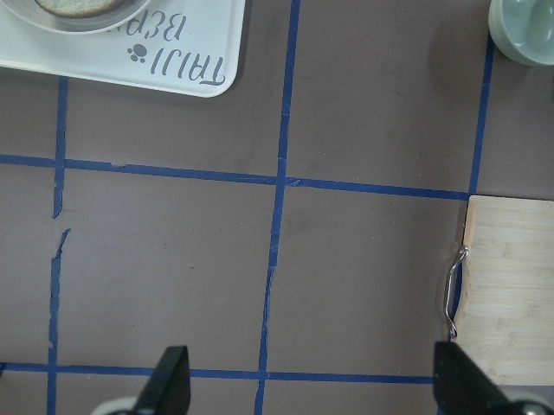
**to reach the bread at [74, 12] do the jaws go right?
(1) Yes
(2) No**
2

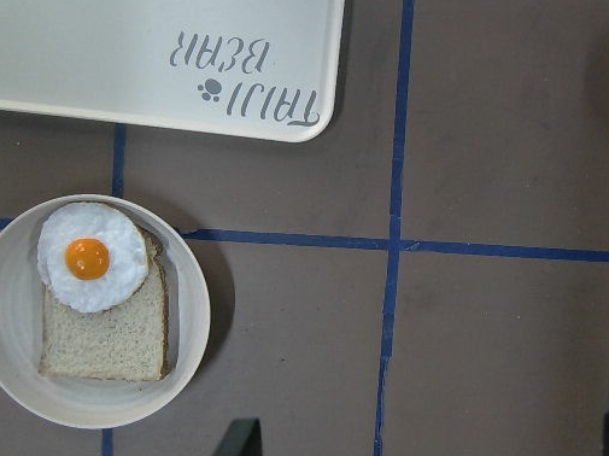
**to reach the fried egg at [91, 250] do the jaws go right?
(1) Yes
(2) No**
2

